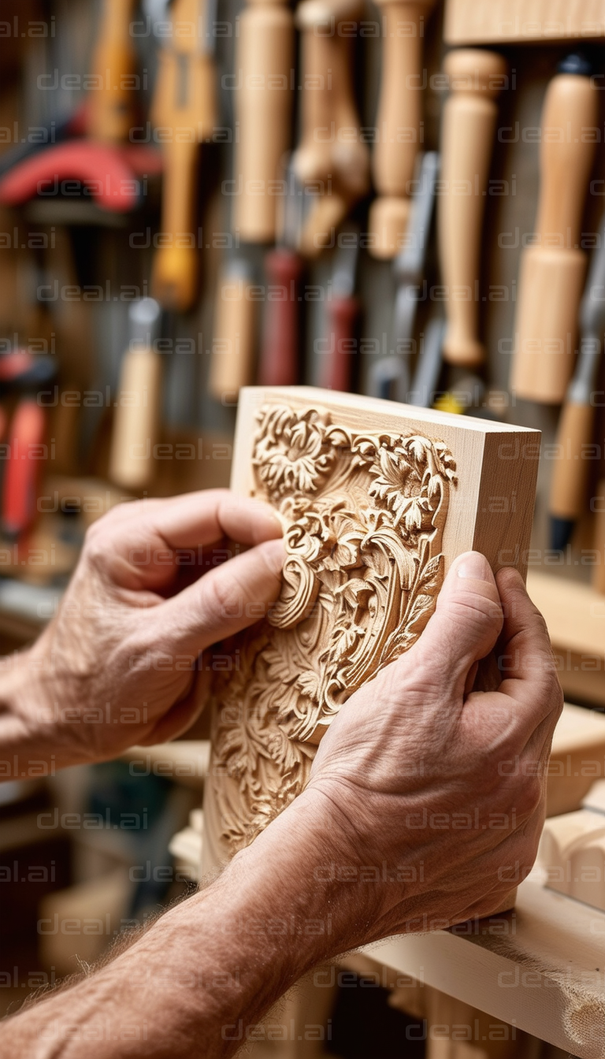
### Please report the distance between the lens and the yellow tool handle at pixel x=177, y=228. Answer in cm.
119.6

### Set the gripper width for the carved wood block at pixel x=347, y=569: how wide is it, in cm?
12.4

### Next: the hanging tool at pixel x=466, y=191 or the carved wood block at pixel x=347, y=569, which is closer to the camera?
carved wood block

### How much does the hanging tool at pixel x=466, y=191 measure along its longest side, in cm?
20.9

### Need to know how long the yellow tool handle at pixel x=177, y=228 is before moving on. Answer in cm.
13.4

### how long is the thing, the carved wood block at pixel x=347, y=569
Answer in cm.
26.7

